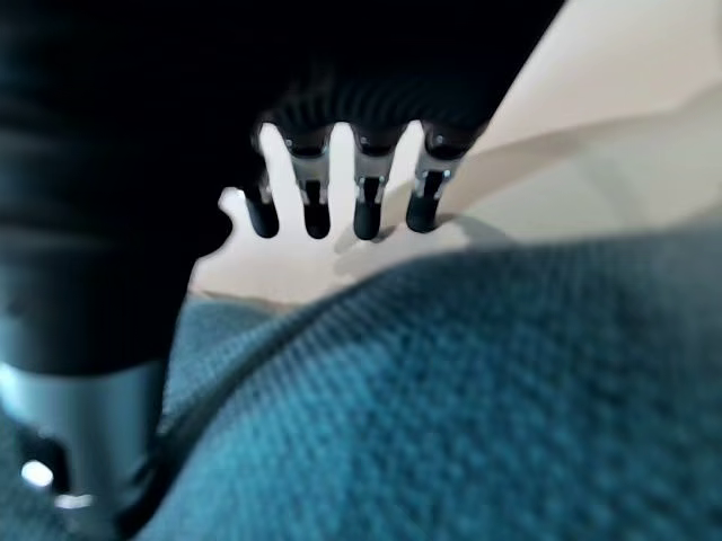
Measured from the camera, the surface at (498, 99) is 2.7in away.
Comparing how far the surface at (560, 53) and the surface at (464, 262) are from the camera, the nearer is the surface at (464, 262).
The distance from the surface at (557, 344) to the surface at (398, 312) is 1.1in.
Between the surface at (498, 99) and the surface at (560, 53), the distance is 4.4in.
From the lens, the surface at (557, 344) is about 2.4in away.
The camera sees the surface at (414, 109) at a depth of 2.7in.
